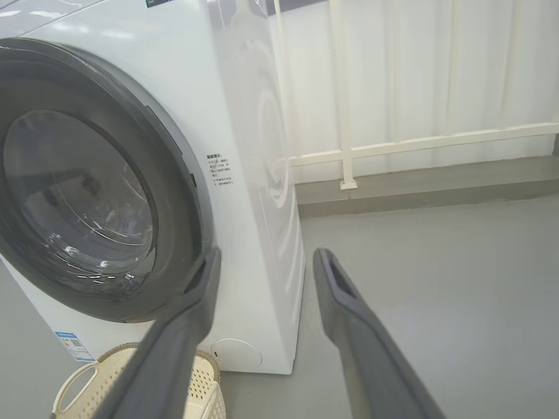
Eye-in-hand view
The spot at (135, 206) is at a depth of 0.45 m.
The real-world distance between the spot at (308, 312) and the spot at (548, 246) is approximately 0.65 m.
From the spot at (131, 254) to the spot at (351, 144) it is 0.91 m.
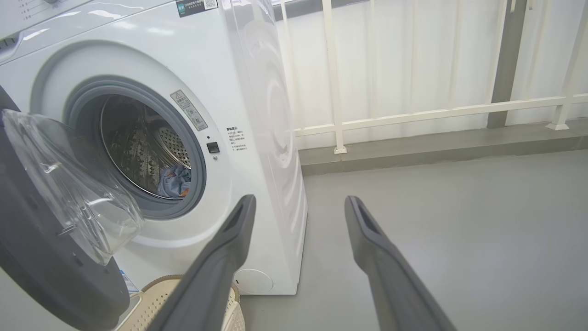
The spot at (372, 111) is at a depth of 1.16 m.
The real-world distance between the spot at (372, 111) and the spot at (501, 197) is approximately 0.64 m.
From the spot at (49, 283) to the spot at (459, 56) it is 1.42 m.
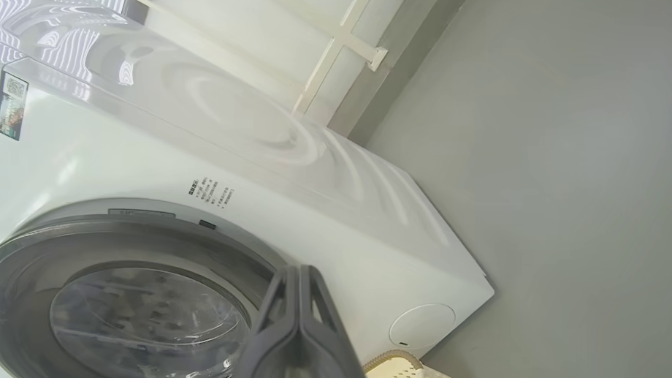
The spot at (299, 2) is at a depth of 1.04 m.
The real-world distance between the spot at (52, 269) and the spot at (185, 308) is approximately 0.19 m.
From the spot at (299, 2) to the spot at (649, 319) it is 1.02 m.
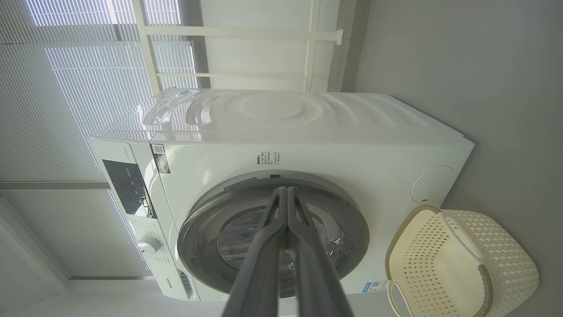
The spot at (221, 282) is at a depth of 0.59 m.
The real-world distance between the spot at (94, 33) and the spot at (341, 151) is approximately 1.32 m.
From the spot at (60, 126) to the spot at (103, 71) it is 0.46 m.
